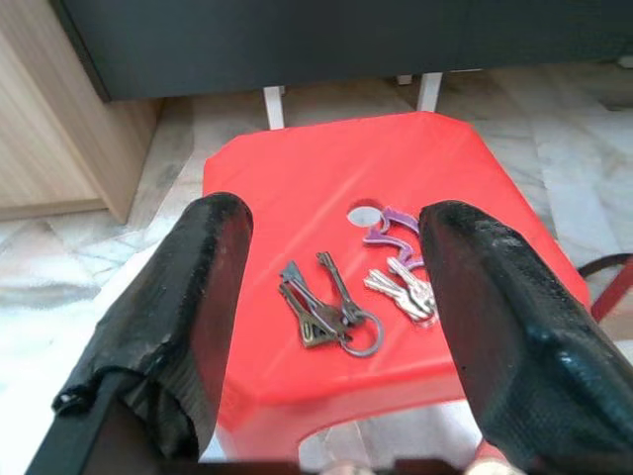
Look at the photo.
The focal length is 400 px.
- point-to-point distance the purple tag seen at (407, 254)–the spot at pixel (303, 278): 3 inches
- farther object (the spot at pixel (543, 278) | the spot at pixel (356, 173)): The spot at pixel (356, 173)
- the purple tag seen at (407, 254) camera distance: 10 inches
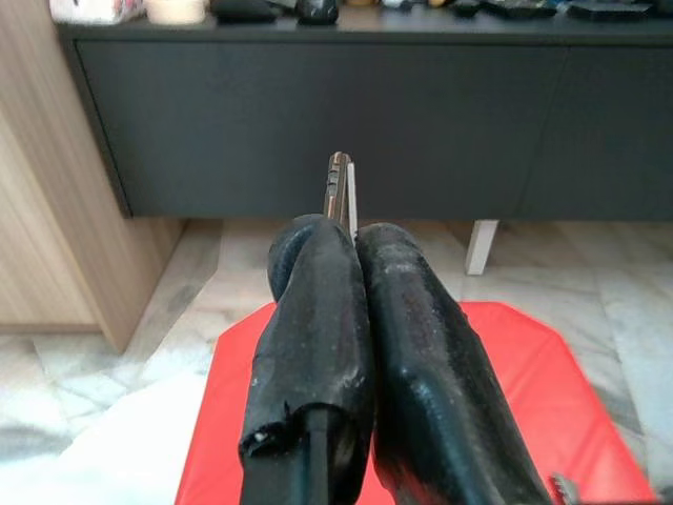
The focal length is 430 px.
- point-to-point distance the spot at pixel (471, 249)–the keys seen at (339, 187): 36 inches
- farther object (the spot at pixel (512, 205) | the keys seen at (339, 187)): The spot at pixel (512, 205)
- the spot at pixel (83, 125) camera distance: 27 inches
